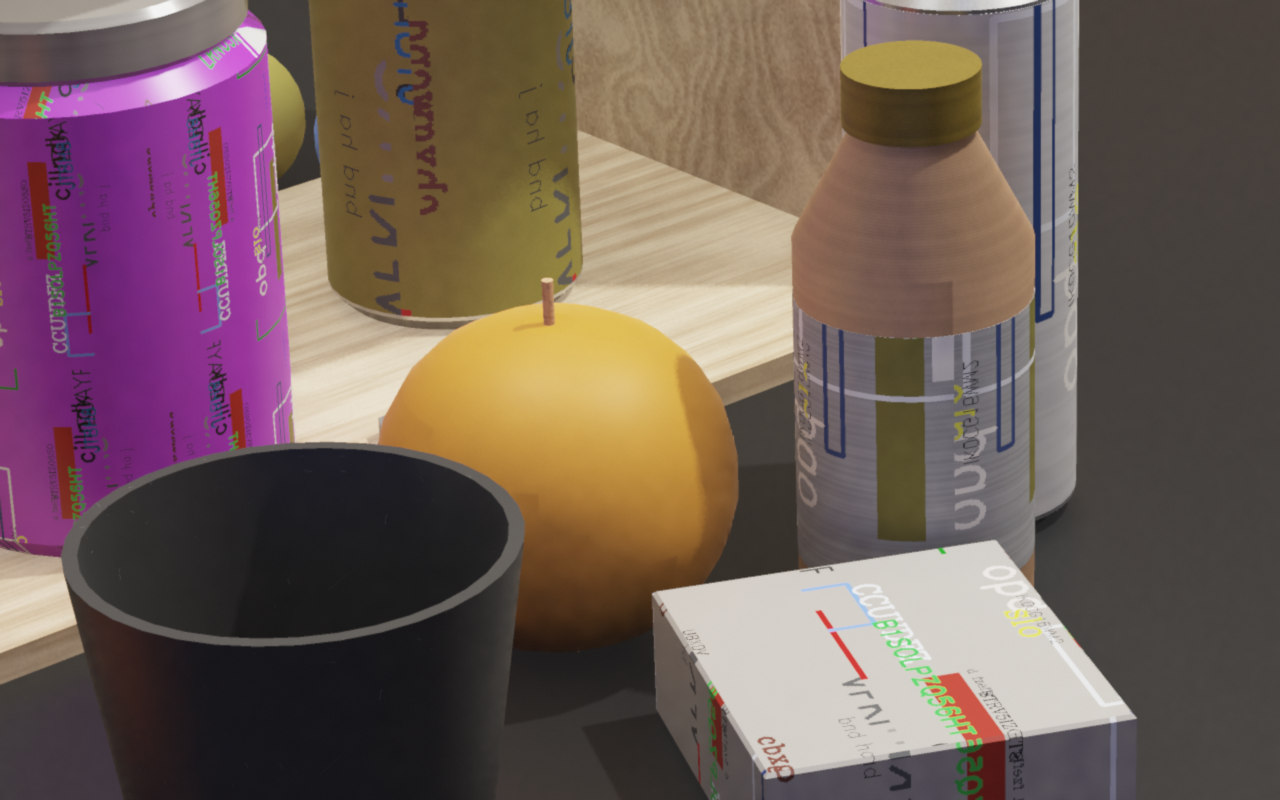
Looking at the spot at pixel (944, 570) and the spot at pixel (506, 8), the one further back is the spot at pixel (506, 8).
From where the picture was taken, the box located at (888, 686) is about 0.891 m away.
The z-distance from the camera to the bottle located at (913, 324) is 0.932 m.
